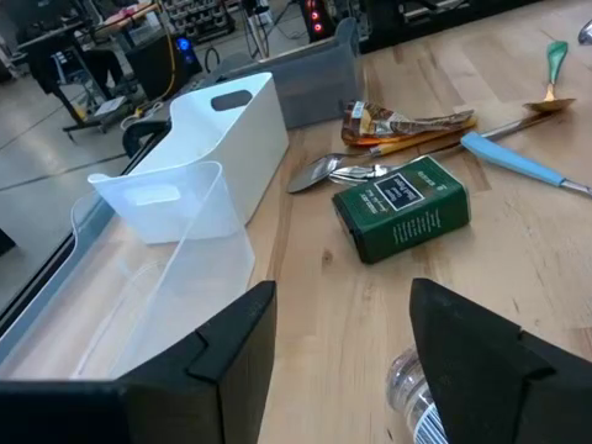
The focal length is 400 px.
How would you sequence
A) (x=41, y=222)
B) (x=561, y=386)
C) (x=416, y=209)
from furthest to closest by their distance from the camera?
(x=41, y=222), (x=416, y=209), (x=561, y=386)

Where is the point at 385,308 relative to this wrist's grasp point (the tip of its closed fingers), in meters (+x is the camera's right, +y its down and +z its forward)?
(0.042, 0.034, 0.135)

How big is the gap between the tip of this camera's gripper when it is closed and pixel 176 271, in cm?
13.4

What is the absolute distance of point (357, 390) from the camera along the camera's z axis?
8.24 inches

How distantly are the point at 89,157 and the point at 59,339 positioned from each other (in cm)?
416.1

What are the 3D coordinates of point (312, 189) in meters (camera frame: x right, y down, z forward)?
(0.016, -0.031, 0.382)

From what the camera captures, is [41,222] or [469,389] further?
[41,222]

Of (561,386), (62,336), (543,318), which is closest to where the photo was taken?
(561,386)

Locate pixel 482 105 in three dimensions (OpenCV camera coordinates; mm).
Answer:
(190, -118, 399)

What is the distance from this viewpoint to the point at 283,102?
19.37 inches

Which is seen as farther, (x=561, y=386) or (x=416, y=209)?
(x=416, y=209)

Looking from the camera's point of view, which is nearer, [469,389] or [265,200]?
[469,389]

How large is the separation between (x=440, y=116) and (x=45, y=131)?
19.638ft

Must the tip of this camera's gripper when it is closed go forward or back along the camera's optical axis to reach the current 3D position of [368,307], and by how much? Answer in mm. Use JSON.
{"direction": "forward", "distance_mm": 141}

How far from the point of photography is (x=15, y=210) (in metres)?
3.479

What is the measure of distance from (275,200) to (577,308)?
25.9cm

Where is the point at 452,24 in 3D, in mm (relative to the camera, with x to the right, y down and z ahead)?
(246, -311, 619)

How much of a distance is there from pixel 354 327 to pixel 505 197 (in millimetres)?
148

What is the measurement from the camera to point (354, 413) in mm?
200

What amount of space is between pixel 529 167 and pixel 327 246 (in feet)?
0.530

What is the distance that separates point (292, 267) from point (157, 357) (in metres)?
0.240

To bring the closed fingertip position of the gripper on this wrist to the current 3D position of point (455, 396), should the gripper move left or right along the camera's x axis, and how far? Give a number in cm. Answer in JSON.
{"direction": "right", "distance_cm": 1.9}

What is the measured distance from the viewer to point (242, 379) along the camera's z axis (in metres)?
0.071

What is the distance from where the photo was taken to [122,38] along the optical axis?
16.018ft

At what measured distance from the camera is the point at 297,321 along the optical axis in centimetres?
26.1

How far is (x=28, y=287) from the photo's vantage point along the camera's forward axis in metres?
0.379

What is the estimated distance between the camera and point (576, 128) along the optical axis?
31.8cm
